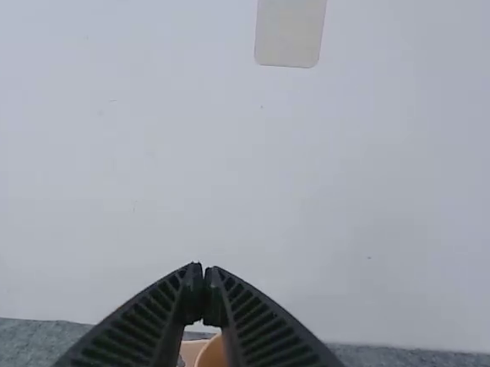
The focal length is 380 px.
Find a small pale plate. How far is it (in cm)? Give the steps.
Pixel: (291, 30)
Edges: (256, 28), (322, 32)
Span in the image = √((322 − 256)² + (32 − 28)²) = 66 px
Real span ≈ 5.5 cm
Depth = focal length × real span / span in the image = 380 × 5.5 / 66 = 31.7 cm
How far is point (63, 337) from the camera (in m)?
0.49
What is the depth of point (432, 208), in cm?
38.4
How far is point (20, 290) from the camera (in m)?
0.50
